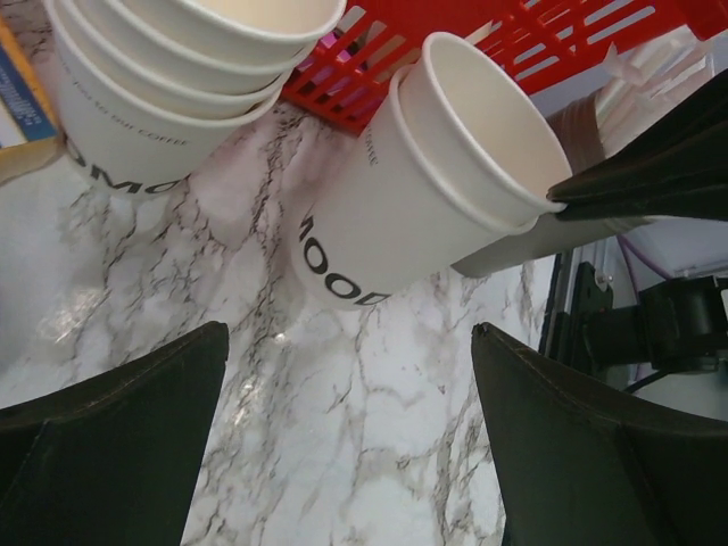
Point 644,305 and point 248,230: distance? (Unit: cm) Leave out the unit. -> 39.4
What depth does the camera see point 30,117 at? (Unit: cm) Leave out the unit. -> 20.0
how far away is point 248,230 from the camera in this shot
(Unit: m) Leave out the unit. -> 0.291
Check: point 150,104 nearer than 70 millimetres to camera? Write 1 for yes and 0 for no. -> 0
